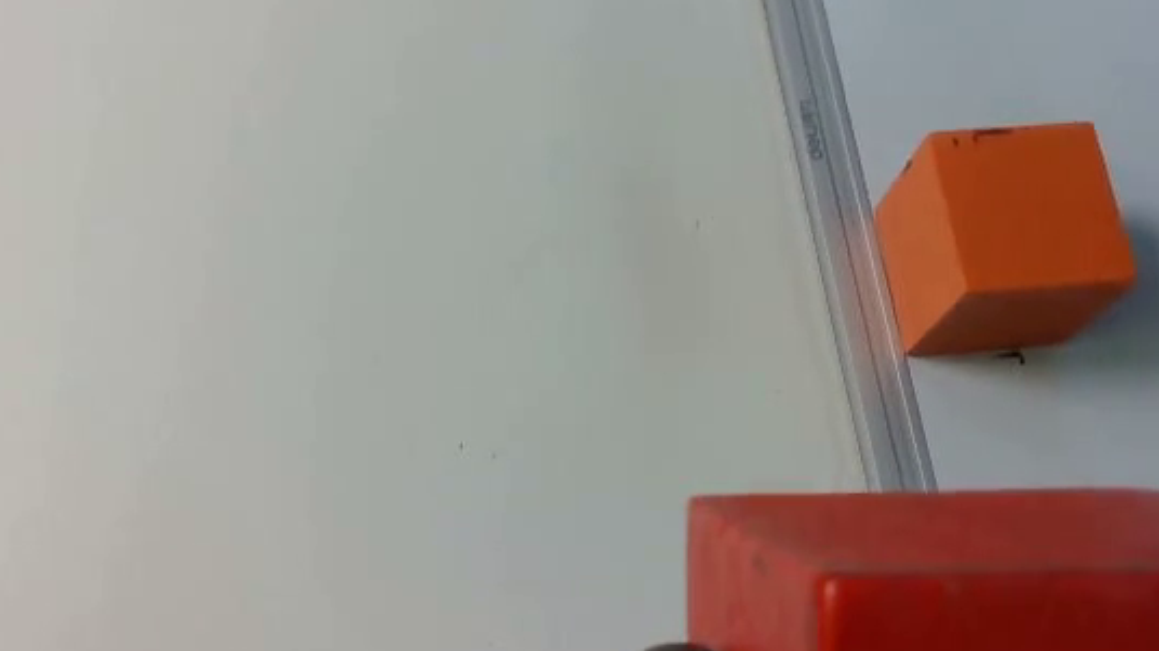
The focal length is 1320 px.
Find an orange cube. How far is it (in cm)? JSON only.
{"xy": [997, 223], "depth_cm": 37.2}
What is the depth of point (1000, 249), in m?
0.369
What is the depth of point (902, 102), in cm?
44.7
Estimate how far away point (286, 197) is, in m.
0.422
